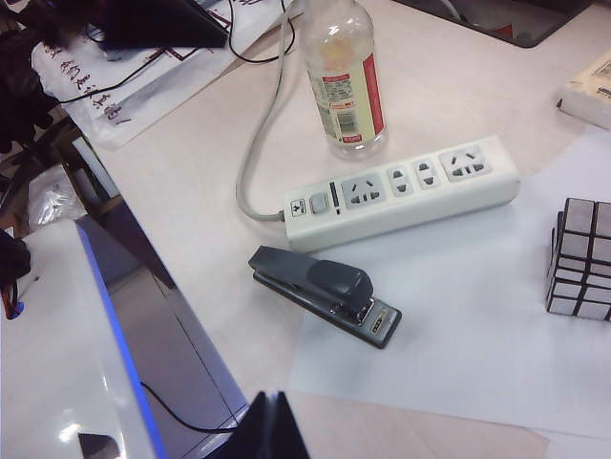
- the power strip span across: 0.06 meters
